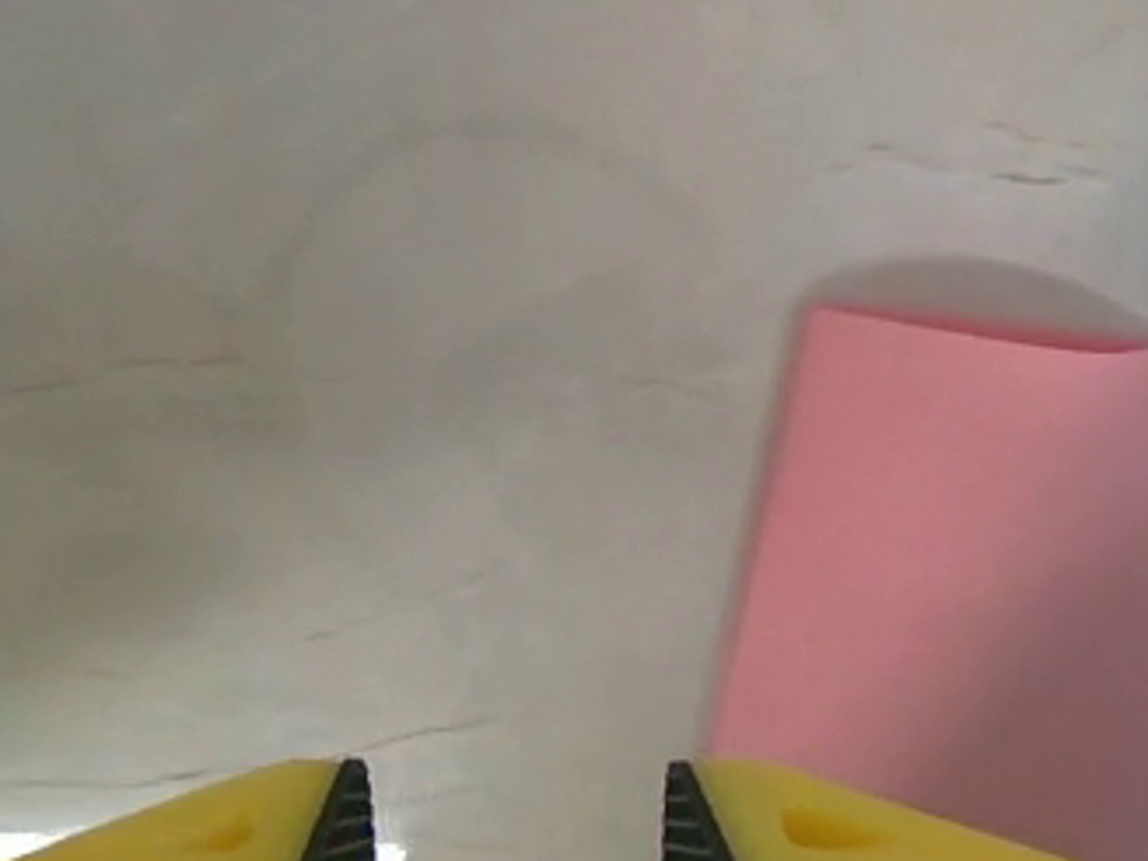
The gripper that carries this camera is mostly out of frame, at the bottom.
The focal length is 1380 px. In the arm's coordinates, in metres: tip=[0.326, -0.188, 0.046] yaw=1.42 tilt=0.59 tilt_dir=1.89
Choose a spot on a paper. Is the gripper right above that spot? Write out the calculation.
Paper: pixel (1016, 586)
Going straight down, the gripper lands at: (343, 670)
Gap right in the image: about 0.082 m
Gap up in the image: about -0.010 m (measured parallel to the ground, though from here the point appears above the landing spot)
Image right, in the arm's axes = (cos(yaw), sin(yaw)) = (cos(1.42), sin(1.42)) = (0.150, 0.989)
Image up, in the arm's axes = (-sin(yaw), cos(yaw)) = (-0.989, 0.150)
Move = gap right * image right + gap up * image up = 0.082 * (0.150, 0.989) + (-0.010) * (-0.989, 0.150) = (0.022, 0.080) m
Goal = tip + move = (0.326, -0.188) + (0.022, 0.080) = (0.348, -0.108) m
Length of the move = sqrt(0.022^2 + 0.080^2) = 0.083 m
Lined up (within 0.02 m)? 0.083 >= 0.02, so no
